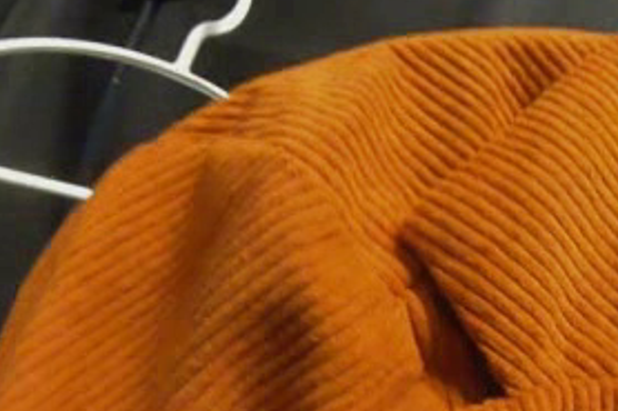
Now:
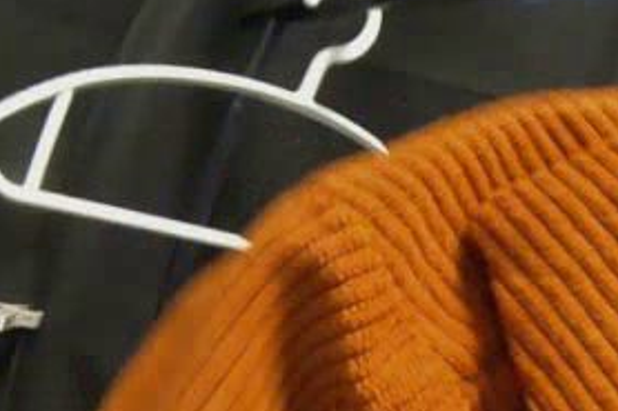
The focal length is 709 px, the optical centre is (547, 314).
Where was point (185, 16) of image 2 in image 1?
[60, 5]
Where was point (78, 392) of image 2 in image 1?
out of view
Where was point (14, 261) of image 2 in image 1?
out of view
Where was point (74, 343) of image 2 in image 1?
out of view
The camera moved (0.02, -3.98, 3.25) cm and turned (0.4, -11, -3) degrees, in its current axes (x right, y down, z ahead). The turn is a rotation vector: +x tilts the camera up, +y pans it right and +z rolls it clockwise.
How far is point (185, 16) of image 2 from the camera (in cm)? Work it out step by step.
Same point in image 1: (60, 5)
Lens distortion: too large to triangulate
Depth by eye ≈ 75.2 cm
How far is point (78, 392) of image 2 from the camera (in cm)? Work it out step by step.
Same point in image 1: out of view, so can't triangulate
Depth by eye ≈ 71.3 cm
